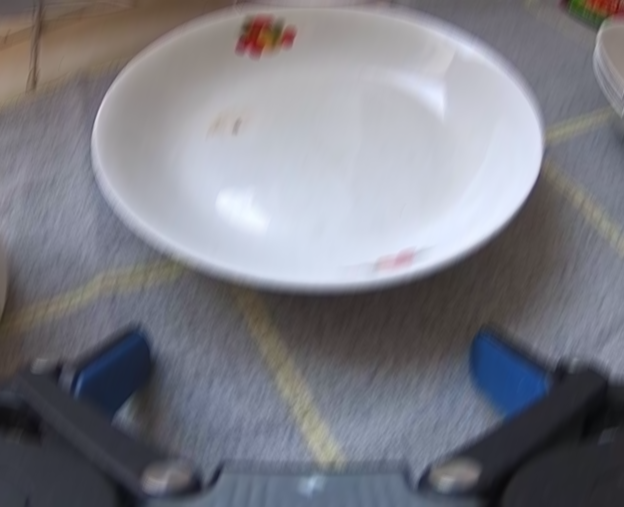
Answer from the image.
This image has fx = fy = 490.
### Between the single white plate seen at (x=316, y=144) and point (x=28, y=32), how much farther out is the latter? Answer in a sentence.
Relative to the single white plate seen at (x=316, y=144), point (x=28, y=32) is further back by 3.9 in.

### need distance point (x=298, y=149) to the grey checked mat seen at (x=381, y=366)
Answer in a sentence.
The real-world distance between point (x=298, y=149) and the grey checked mat seen at (x=381, y=366) is approximately 4.0 in.

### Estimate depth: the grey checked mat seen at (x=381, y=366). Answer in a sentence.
The estimated depth of the grey checked mat seen at (x=381, y=366) from the camera is 6.0 in.

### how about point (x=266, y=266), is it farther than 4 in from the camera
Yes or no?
Yes.

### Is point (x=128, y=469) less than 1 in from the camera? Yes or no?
No.

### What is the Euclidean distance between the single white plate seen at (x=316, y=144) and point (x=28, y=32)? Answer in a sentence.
From the single white plate seen at (x=316, y=144) to point (x=28, y=32) it is 10.9 in.

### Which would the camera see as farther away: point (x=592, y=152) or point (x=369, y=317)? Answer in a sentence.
Depth comparison of point (x=592, y=152) and point (x=369, y=317): the farther is point (x=592, y=152).

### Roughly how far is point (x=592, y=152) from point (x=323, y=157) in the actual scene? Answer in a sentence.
Measured point to point, point (x=592, y=152) and point (x=323, y=157) are 5.5 in apart.

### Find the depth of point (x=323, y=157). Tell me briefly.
Point (x=323, y=157) sits 8.1 in from the camera.

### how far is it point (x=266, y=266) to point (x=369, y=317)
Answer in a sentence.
Measured point to point, point (x=266, y=266) and point (x=369, y=317) are 1.5 in apart.

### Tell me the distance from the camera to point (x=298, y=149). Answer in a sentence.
Relative to the camera, point (x=298, y=149) sits at a depth of 8.2 in.

